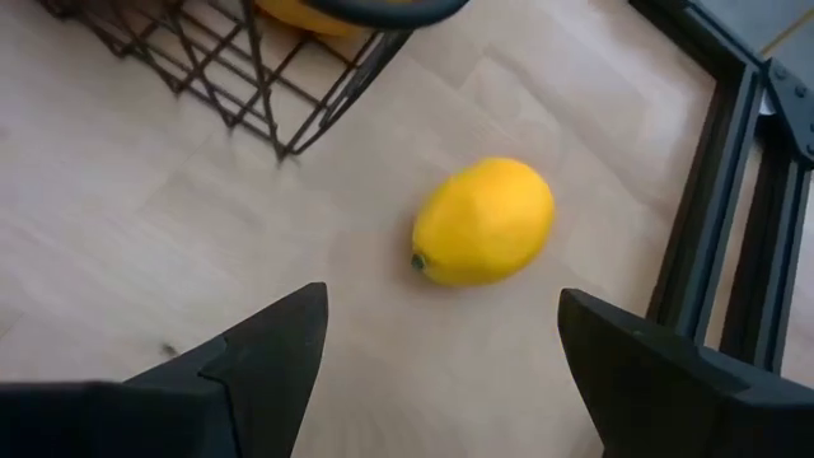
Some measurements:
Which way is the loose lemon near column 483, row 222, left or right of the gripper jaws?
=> right
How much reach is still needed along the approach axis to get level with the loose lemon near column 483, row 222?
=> 5.0 centimetres
